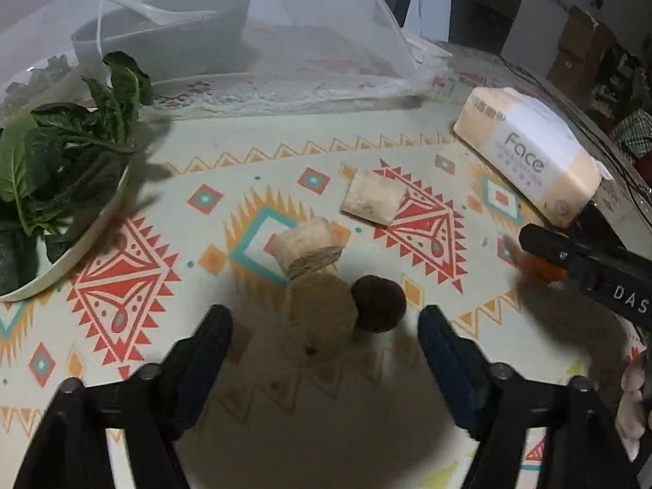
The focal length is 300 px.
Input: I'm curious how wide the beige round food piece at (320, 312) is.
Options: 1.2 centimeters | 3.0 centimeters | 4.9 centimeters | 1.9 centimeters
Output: 3.0 centimeters
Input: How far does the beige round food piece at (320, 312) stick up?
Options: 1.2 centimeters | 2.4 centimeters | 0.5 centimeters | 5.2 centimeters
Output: 2.4 centimeters
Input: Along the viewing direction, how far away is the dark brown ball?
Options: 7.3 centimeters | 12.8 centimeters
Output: 12.8 centimeters
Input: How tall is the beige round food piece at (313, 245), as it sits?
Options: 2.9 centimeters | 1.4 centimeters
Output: 2.9 centimeters
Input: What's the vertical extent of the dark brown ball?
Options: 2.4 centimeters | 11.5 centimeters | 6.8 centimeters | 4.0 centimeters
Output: 2.4 centimeters
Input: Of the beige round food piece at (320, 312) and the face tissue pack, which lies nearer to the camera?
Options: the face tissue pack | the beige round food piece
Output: the beige round food piece
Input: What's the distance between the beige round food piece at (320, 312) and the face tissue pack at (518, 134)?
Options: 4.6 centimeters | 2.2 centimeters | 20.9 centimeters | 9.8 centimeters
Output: 20.9 centimeters
